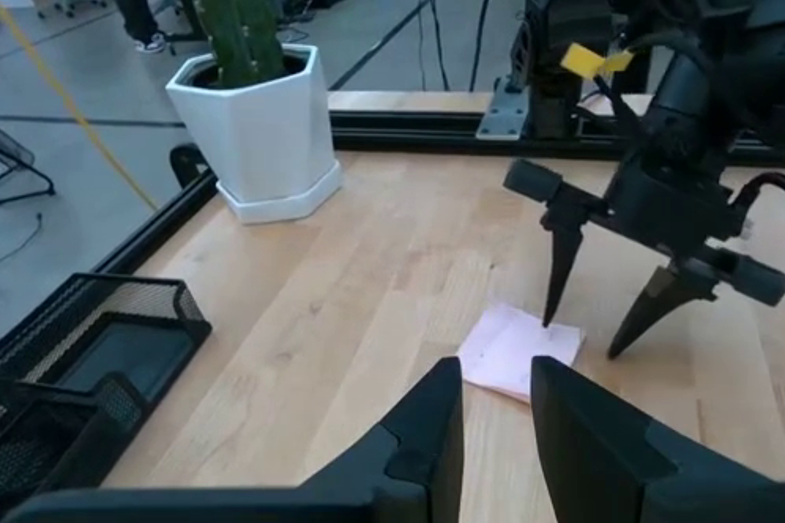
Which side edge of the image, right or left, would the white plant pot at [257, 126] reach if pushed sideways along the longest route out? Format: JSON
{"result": "right"}
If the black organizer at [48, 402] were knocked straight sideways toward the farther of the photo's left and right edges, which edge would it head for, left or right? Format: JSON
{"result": "right"}
